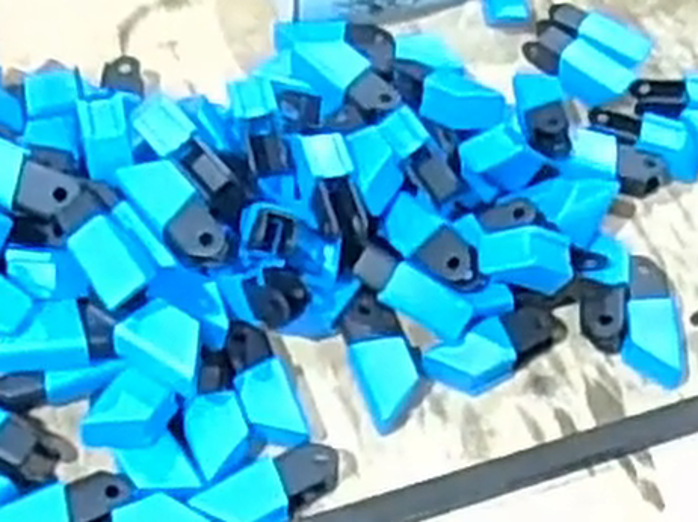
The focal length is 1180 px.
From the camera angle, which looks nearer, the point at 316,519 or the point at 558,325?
the point at 316,519

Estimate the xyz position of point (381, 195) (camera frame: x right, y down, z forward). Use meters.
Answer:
(0.020, -0.041, 0.734)

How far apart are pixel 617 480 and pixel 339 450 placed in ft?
0.544

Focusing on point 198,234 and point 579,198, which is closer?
point 198,234

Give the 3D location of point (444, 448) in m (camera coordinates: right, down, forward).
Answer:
(0.058, 0.113, 0.713)

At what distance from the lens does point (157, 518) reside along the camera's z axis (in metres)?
0.656

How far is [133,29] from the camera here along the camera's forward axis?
89.6 cm

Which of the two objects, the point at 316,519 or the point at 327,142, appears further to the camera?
the point at 327,142

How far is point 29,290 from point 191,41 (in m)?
0.283

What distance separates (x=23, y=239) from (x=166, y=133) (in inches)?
4.14

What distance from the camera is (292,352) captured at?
74.6 centimetres

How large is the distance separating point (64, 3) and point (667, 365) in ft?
1.731

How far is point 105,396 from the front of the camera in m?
0.663

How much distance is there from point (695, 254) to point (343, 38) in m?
0.292

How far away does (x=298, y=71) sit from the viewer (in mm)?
828

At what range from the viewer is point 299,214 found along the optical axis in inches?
28.52

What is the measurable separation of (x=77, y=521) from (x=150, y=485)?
0.043 m

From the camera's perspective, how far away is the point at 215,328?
0.706 metres

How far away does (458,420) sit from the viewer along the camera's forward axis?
72.4 centimetres

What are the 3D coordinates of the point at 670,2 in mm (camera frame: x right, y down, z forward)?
(265, -214, 959)

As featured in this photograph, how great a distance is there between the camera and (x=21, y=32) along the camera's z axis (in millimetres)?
892
